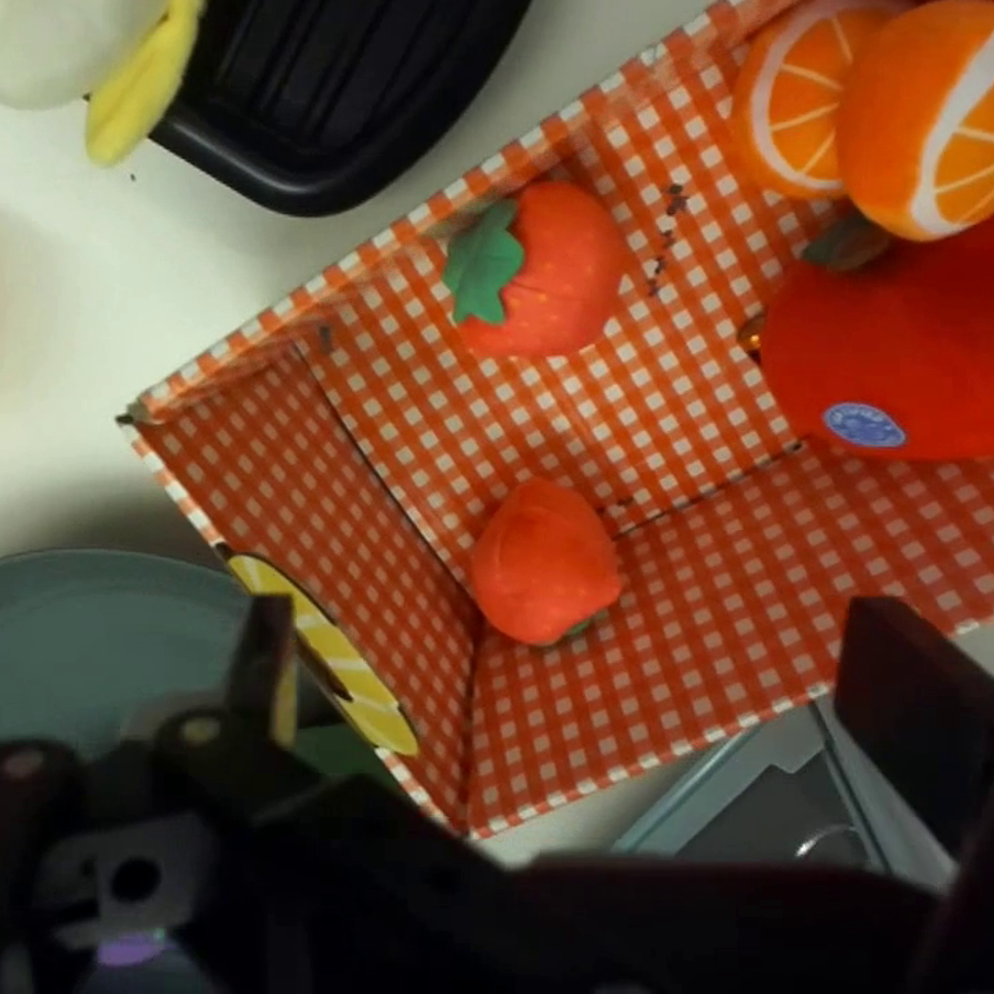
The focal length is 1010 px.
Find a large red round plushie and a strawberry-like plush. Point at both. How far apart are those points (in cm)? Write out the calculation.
Large red round plushie: pixel (924, 343), depth ≈ 26.8 cm
Strawberry-like plush: pixel (537, 264), depth ≈ 29.6 cm
Gap across the image ≈ 10.1 cm
Depth gap = 29.6 - 26.8 = 2.8 cm
Distance = sqrt(gap across the image^2 + depth gap^2) = sqrt(10.1^2 + 2.8^2) = 10.5 cm
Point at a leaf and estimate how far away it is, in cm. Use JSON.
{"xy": [482, 264], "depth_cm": 30.2}
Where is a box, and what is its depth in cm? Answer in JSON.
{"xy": [341, 439], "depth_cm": 36.8}
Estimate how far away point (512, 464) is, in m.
0.37
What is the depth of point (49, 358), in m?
0.39
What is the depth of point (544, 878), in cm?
9.2
